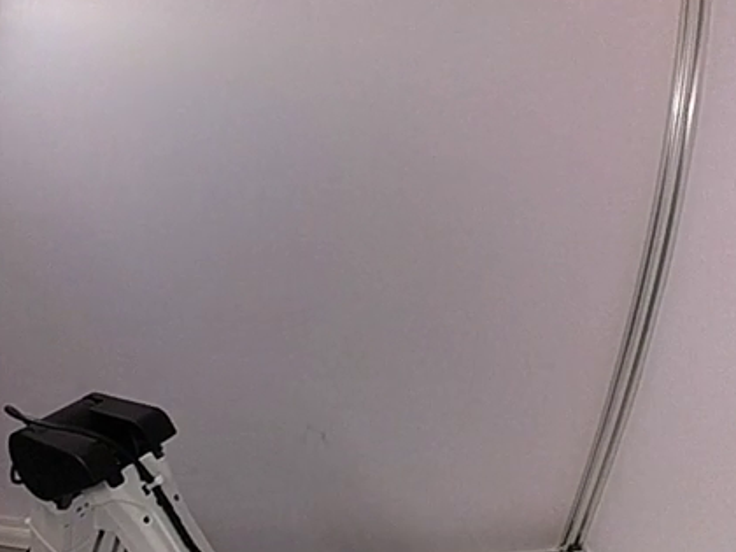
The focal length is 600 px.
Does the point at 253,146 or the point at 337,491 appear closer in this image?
the point at 253,146

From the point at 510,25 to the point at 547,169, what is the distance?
18.7cm

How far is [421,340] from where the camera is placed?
778 millimetres

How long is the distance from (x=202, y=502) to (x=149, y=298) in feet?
1.043

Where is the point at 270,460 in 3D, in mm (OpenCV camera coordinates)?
(-136, 257, 802)

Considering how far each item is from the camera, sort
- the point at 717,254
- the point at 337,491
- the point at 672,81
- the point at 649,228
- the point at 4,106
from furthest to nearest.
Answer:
the point at 337,491
the point at 649,228
the point at 672,81
the point at 717,254
the point at 4,106

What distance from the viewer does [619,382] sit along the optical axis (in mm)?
827

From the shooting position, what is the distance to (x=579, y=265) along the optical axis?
0.776 meters

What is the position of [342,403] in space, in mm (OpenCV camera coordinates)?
(-34, 172, 790)

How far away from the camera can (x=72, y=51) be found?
61.1cm

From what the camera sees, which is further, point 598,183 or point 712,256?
point 598,183

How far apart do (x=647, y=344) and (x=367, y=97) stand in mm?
522

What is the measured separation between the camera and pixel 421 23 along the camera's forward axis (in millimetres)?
657

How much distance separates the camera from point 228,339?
0.743 meters

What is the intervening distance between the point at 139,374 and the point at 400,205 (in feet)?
1.318

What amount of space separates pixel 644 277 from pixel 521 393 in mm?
241

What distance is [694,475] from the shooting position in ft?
2.160

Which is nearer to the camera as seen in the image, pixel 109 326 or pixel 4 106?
pixel 4 106

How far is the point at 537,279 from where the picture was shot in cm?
77.4

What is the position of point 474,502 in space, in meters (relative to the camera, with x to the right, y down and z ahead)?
(0.165, 0.350, 0.873)

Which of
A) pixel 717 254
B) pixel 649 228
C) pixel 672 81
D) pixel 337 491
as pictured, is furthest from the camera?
pixel 337 491

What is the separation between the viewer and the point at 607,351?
82.5 centimetres

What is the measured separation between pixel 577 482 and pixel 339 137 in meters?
0.657
